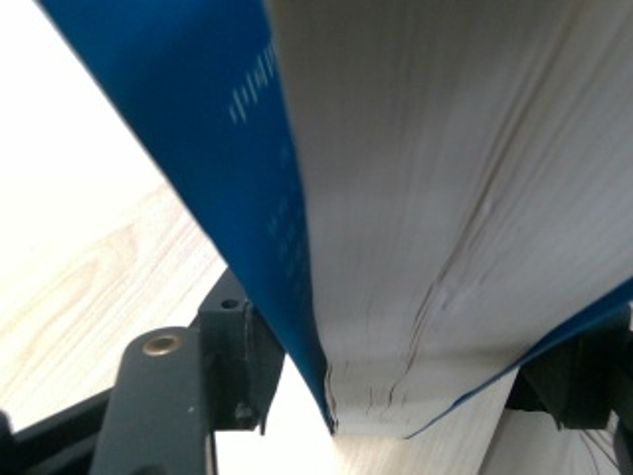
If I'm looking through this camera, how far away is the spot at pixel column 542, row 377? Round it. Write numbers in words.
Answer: Eight centimetres
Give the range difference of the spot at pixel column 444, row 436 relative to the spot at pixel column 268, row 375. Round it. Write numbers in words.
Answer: Fourteen centimetres
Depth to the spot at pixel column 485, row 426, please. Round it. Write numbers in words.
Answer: Twenty-three centimetres
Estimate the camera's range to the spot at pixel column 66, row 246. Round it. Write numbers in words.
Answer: Twenty-nine centimetres
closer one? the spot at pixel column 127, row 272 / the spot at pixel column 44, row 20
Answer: The spot at pixel column 127, row 272
